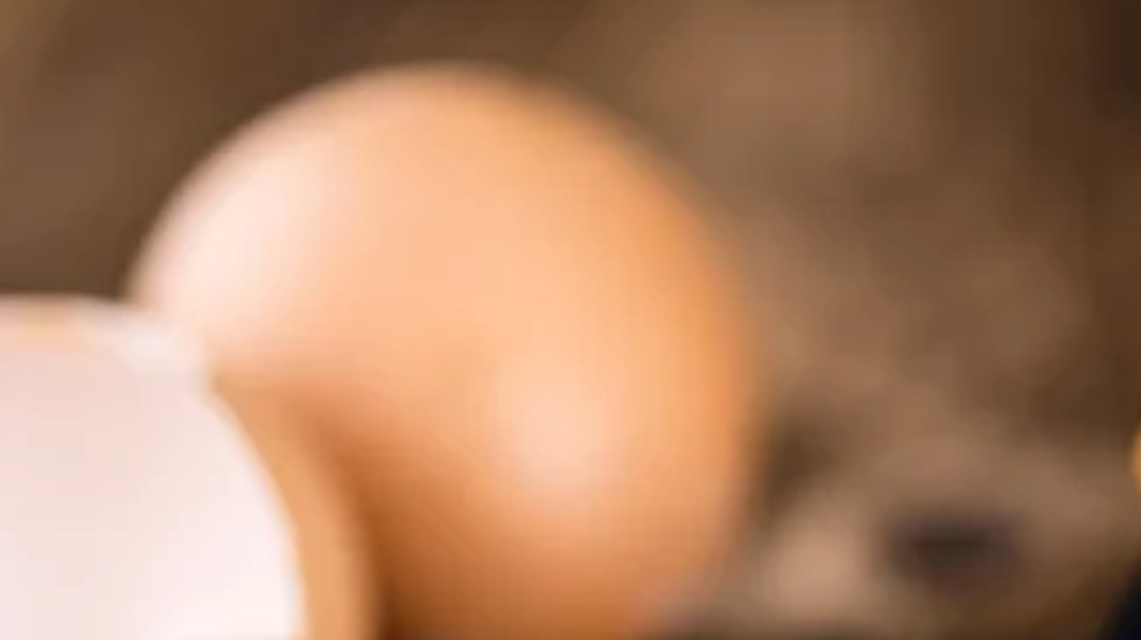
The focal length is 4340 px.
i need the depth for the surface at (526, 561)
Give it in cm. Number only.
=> 33.5
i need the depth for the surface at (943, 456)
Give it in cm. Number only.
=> 42.5
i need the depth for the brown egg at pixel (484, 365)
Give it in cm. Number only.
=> 32.8
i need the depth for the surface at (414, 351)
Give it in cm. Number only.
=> 32.8
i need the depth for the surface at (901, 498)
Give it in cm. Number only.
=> 41.5
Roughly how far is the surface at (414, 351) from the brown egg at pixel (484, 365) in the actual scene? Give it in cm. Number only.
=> 0.5
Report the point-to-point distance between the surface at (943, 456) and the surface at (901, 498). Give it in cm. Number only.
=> 1.2
